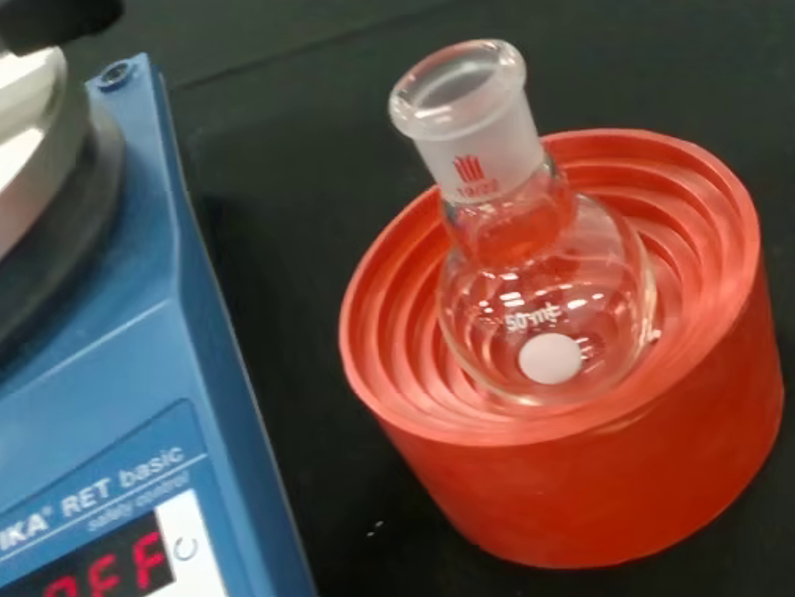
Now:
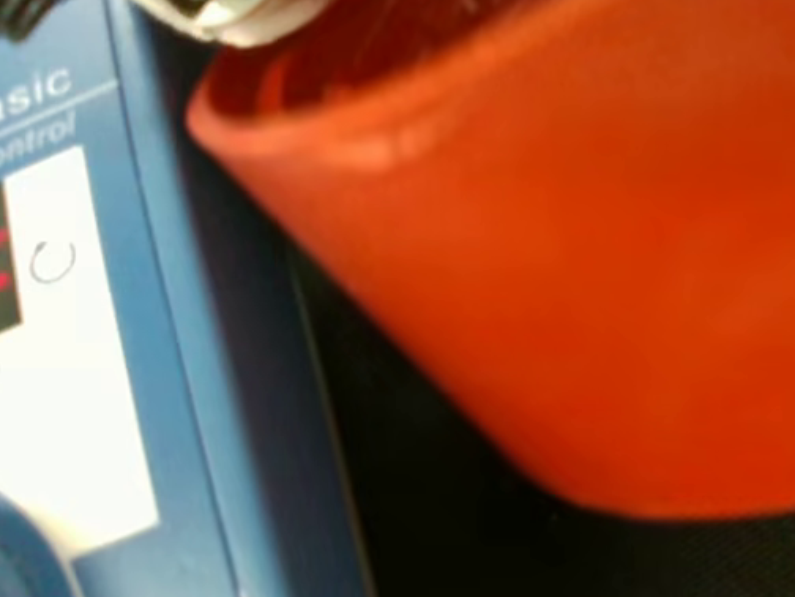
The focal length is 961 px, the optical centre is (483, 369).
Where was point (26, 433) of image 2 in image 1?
out of view
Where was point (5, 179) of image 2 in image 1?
[156, 507]
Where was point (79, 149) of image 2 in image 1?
[192, 490]
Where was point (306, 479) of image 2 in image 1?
out of view
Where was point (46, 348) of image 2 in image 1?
[188, 591]
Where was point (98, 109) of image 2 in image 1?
[199, 468]
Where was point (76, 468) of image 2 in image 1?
out of view
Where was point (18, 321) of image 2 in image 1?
[173, 580]
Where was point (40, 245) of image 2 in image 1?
[178, 540]
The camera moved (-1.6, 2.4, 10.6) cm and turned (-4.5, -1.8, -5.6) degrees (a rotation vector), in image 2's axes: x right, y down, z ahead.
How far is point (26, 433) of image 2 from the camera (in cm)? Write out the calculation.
Same point in image 1: out of view, so can't triangulate
Depth ≈ 8.3 cm
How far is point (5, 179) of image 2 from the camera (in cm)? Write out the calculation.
Same point in image 1: (156, 507)
Lens distortion: small
With the camera's turn undone = (156, 507) rotated by (4.5, 1.8, 5.6) degrees = (183, 399)
Parallax in y = 399 - 179 = 220 px
Pixels from centre = 399 - 369 = 30 px
Depth = (focal length · move down - pixels from centre · move ahead) / parallax = (961 · 2.4 - 30 · 10.6) / 220 = (2306.4 - 318) / 220 = 1988.4 / 220 = 9.0 cm
